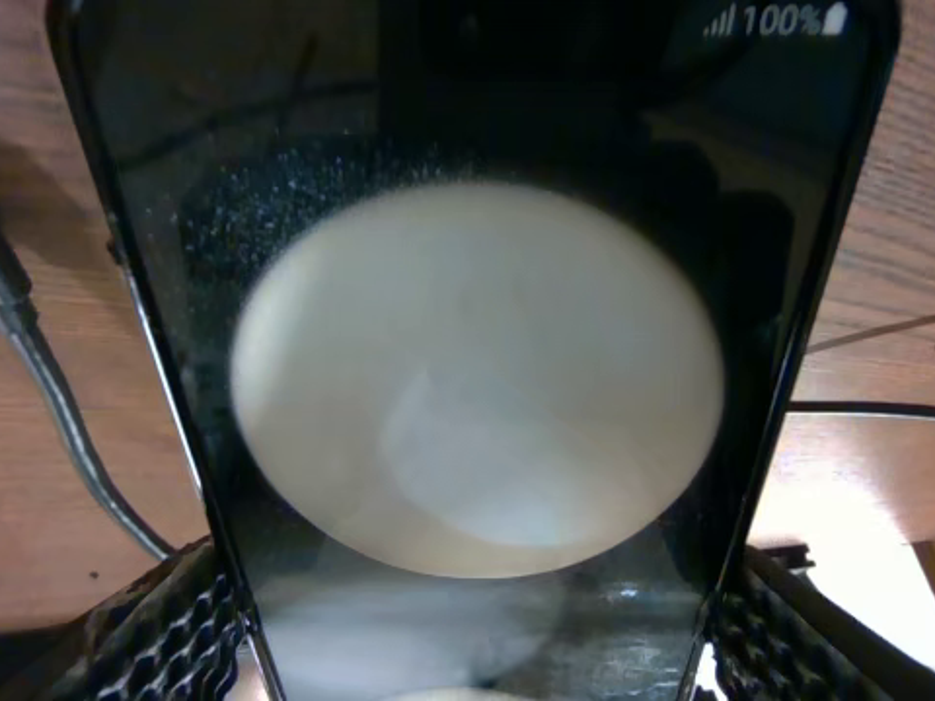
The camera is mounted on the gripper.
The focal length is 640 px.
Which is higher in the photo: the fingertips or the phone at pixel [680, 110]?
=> The phone at pixel [680, 110]
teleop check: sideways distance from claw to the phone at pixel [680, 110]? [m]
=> Right: 0.019 m
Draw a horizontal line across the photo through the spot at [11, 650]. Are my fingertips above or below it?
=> Above
